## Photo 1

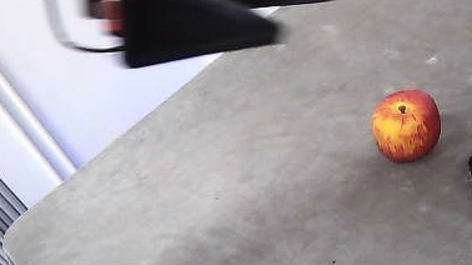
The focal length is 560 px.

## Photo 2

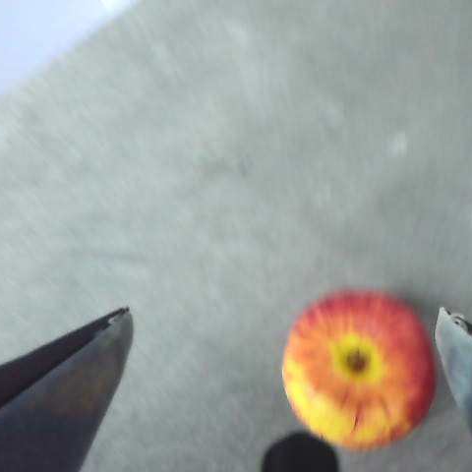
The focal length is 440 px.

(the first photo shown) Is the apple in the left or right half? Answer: Right
